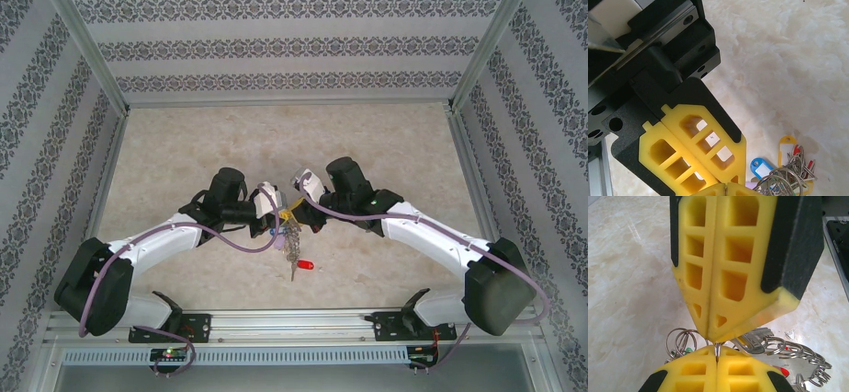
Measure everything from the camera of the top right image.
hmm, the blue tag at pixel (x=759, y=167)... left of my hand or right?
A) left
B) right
B
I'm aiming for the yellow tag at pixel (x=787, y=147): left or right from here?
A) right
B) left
A
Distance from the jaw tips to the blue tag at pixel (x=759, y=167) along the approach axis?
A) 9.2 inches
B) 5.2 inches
B
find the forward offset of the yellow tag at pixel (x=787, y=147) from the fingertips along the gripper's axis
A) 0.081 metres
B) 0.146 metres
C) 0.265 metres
B
